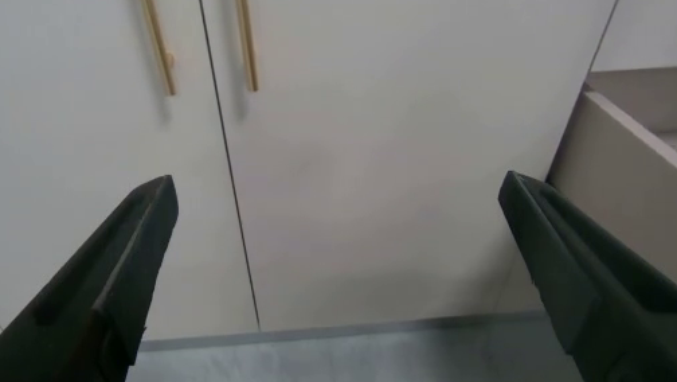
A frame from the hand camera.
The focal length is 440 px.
Q: In three-dimensional space, how far apart are the cabinet doors located at x=349, y=136 and the point at x=379, y=123, in centimeters? Digits only.
A: 3.6
Q: Please report the distance between the lens and the cupboard doors located at x=391, y=136. [centimeters] Digits only.
A: 51.3
Q: The point at x=3, y=35 and the cabinet doors located at x=349, y=136: which is further from the camera?
A: cabinet doors located at x=349, y=136
Q: Is the point at x=674, y=26 farther from the camera than the point at x=253, y=65? Write 1 for yes and 0 for no.
A: 1
Q: what is distance of the point at x=494, y=80 to the camera
[centimeters] Digits only.
A: 48.8
